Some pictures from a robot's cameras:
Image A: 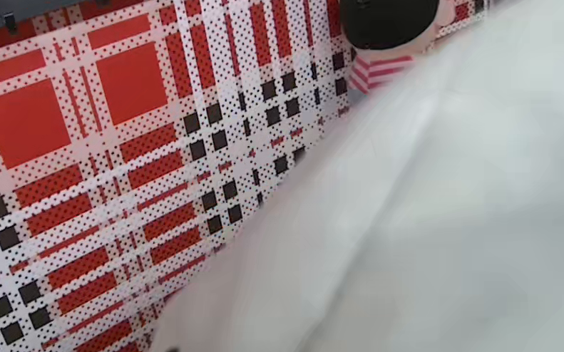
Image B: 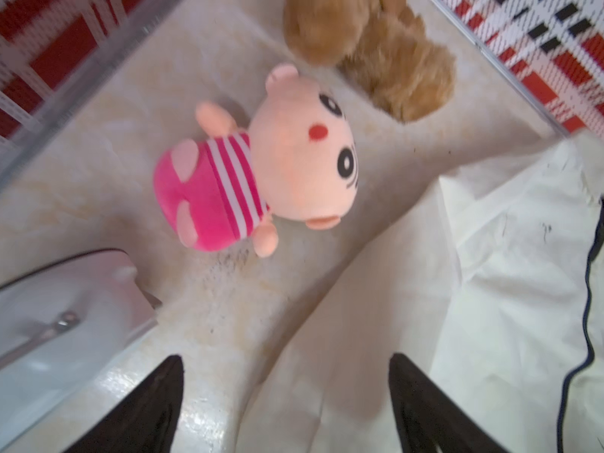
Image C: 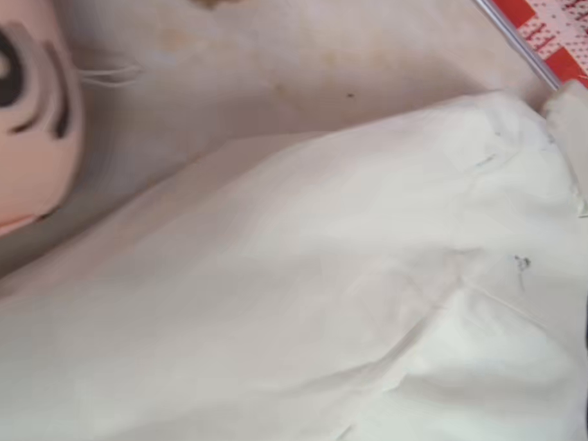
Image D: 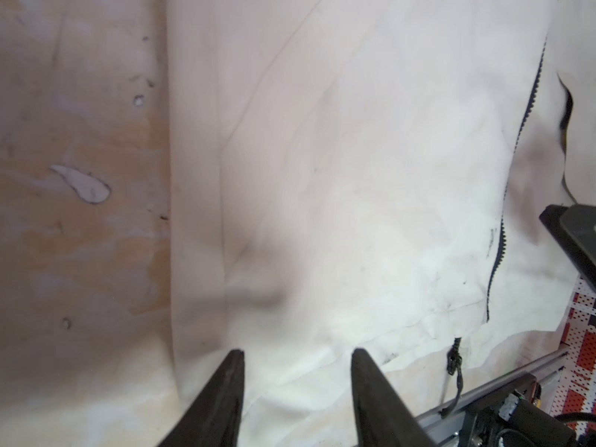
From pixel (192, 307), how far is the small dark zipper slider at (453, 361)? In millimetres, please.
The estimated distance from the small dark zipper slider at (453, 361) to pixel (192, 307) is 244 millimeters.
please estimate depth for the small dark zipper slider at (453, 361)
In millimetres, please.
From the look of it, the small dark zipper slider at (453, 361) is 234 millimeters from the camera.
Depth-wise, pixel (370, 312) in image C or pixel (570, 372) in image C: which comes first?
Of pixel (370, 312) in image C and pixel (570, 372) in image C, the camera is closer to pixel (370, 312) in image C.
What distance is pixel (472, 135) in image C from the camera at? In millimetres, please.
Pixel (472, 135) in image C lies at roughly 315 millimeters from the camera.
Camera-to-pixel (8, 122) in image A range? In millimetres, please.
The distance between the camera and pixel (8, 122) in image A comes out to 429 millimeters.
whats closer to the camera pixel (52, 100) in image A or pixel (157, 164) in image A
Between pixel (52, 100) in image A and pixel (157, 164) in image A, the one more in the foreground is pixel (52, 100) in image A.
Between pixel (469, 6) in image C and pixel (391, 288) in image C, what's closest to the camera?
Comparing how far pixel (469, 6) in image C and pixel (391, 288) in image C are from the camera, the nearer is pixel (391, 288) in image C.
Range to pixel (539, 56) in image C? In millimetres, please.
Along the camera's viewing axis, pixel (539, 56) in image C is 521 millimeters out.
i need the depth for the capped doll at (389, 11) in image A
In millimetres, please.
The capped doll at (389, 11) in image A sits 538 millimeters from the camera.
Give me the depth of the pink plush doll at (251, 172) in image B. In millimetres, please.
The depth at the pink plush doll at (251, 172) in image B is 194 millimeters.
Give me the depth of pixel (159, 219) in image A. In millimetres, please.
The distance between the camera and pixel (159, 219) in image A comes out to 570 millimeters.
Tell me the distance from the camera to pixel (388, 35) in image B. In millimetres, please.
Pixel (388, 35) in image B is at a depth of 235 millimeters.
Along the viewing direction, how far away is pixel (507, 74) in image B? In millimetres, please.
The depth at pixel (507, 74) in image B is 477 millimeters.
